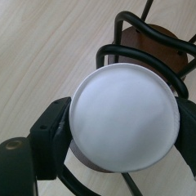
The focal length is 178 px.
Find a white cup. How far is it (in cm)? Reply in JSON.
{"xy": [122, 116], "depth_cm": 8.2}
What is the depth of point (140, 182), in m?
0.216
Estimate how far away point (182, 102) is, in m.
0.090
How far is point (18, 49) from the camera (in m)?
0.246
